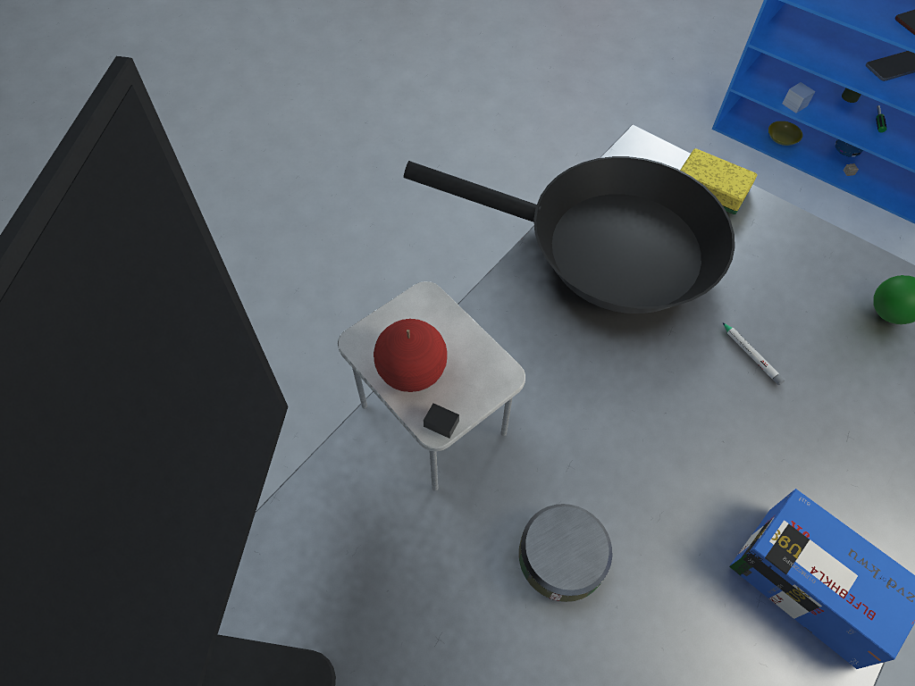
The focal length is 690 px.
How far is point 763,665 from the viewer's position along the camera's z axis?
62.4 cm

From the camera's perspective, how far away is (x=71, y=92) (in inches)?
81.44

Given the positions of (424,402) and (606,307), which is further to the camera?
(606,307)

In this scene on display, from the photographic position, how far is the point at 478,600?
65.1 centimetres

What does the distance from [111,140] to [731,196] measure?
77.0 cm

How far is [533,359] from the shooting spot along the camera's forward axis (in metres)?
0.79

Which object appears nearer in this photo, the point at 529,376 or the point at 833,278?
the point at 529,376

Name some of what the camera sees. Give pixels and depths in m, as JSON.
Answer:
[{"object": "can", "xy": [565, 552], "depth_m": 0.641}, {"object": "pan", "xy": [618, 230], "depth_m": 0.887}]

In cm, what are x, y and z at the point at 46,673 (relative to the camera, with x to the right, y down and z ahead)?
(-19.0, 15.4, 32.2)

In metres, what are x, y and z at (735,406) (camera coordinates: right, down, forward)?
(0.305, 0.070, 0.760)

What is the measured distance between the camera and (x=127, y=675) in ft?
1.31

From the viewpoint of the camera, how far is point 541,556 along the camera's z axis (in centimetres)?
63.9

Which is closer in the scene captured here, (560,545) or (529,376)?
(560,545)

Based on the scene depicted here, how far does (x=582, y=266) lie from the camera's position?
85.5 cm

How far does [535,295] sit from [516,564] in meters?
0.32

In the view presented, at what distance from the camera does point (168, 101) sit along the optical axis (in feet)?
6.73

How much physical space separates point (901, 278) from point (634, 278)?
0.29m

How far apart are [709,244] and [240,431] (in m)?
0.61
